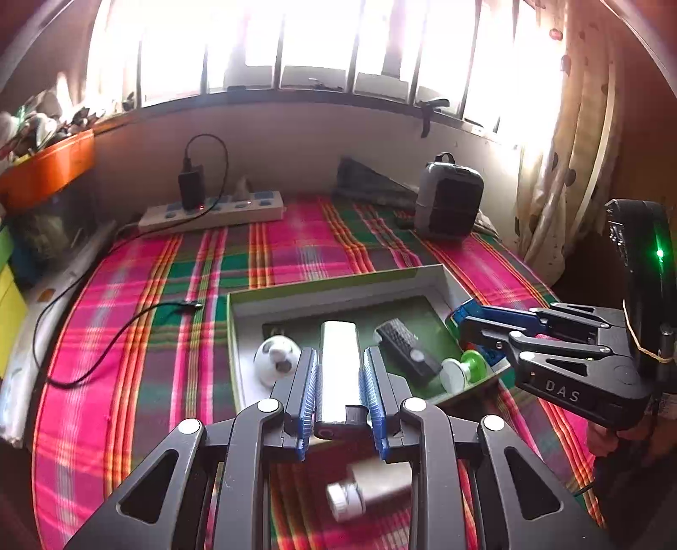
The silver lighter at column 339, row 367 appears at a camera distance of 0.10 m.
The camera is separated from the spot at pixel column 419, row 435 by 0.07 m.
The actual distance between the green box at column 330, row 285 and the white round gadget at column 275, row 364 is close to 0.10 m.
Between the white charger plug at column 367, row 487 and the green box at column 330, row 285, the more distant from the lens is the green box.
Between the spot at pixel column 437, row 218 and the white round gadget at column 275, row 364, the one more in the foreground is the white round gadget at column 275, row 364.
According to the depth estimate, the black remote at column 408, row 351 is 0.21 m from the camera.
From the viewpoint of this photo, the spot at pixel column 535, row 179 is 0.46 m away.
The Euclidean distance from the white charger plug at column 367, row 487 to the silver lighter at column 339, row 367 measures 0.10 m.
